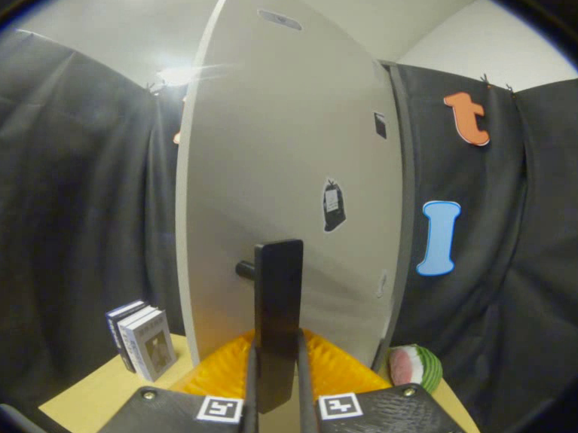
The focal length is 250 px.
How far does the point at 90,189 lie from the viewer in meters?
0.70

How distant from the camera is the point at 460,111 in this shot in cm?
71.6

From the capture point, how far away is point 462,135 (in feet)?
2.38

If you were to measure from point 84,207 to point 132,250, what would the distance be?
326mm

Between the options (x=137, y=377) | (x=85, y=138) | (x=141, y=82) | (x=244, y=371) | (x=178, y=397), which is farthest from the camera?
(x=141, y=82)

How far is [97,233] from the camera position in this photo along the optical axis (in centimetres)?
73.6

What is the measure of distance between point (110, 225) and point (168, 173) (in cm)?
35.0

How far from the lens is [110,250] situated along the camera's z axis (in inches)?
31.35

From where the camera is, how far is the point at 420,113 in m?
0.76

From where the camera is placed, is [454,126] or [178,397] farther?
[454,126]

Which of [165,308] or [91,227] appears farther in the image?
[165,308]

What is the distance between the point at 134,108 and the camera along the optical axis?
0.85 metres

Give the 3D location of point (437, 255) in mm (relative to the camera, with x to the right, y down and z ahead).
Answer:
(549, 153, 784)

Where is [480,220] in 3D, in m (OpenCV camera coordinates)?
(0.731, -0.004, 0.737)

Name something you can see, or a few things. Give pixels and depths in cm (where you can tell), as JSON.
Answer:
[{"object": "dark bar handle", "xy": [277, 309]}, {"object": "light wooden table", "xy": [109, 400]}, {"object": "round watermelon-slice toy", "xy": [414, 366], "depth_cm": 53.2}, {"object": "pale shoe cabinet door", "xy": [282, 181]}]

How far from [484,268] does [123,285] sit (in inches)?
59.12

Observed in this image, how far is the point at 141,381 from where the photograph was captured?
1.615 feet

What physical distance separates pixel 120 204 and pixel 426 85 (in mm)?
1370
